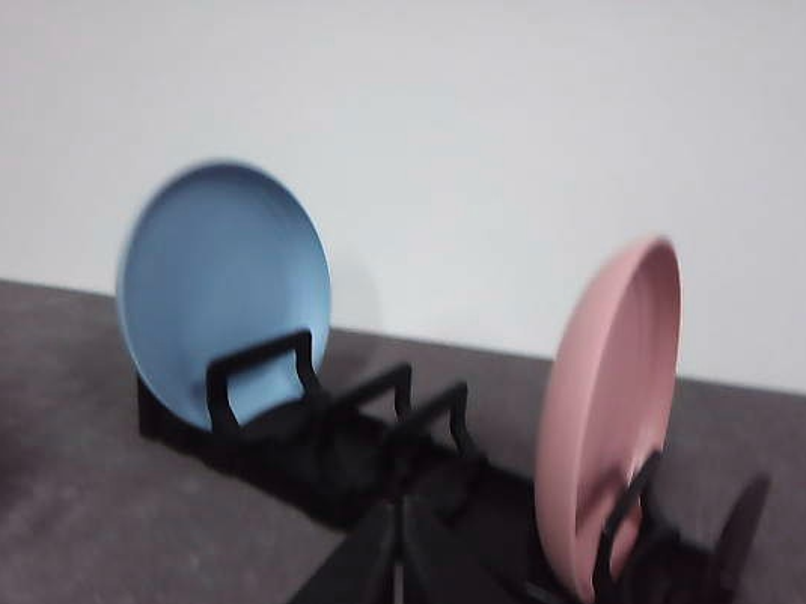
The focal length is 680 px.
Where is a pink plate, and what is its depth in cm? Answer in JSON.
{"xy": [609, 414], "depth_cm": 41.5}
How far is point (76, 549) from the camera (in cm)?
39.3
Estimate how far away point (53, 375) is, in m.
0.593
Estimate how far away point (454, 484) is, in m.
0.460
